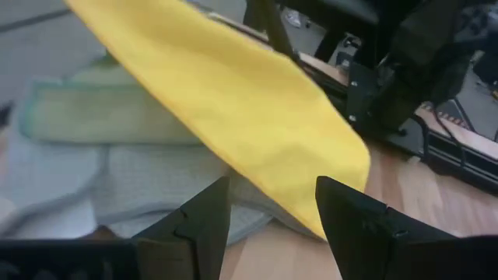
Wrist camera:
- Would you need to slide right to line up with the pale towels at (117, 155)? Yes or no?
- No.
